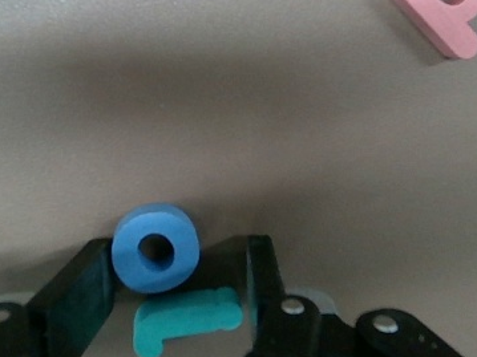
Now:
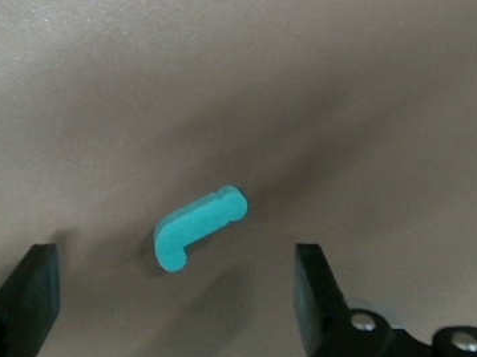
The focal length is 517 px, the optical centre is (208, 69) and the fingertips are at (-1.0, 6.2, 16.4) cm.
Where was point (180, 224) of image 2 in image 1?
[167, 316]
